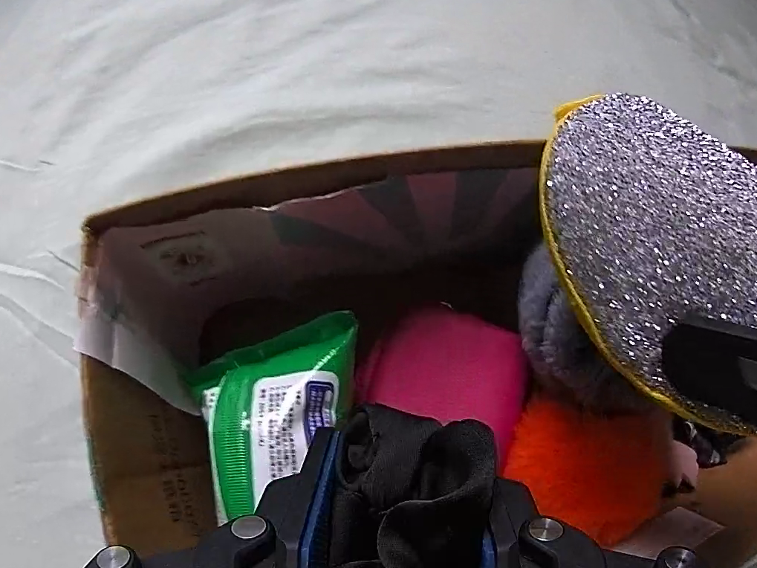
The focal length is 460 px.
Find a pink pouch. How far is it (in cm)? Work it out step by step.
Position in the image: (442, 363)
Opposite edges: (379, 340), (521, 408)
Span in pixels = √((521 - 379)² + (408 - 340)²) = 157 px
Actual span ≈ 6.6 cm
Distance = focal length · actual span / span in pixels = 460 · 6.6 / 157 = 19.3 cm
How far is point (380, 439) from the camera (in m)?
0.105
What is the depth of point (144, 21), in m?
0.261
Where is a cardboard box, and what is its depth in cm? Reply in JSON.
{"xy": [148, 450], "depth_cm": 13.0}
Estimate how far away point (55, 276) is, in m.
0.211
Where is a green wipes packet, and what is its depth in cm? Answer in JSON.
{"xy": [264, 397], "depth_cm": 14.8}
